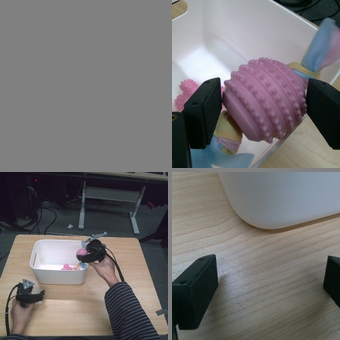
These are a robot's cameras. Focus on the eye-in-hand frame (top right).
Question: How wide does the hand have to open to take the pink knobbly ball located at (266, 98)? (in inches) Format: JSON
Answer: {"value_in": 1.8}

